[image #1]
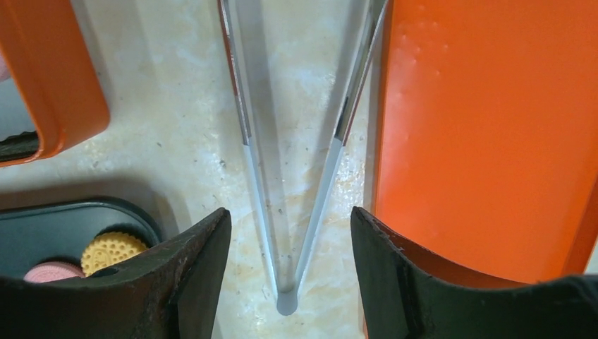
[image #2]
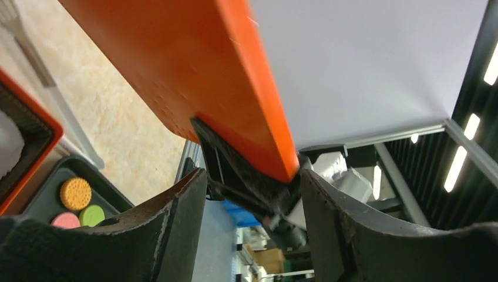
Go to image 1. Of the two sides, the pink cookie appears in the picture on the left.
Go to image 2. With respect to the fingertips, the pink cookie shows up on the left side of the frame.
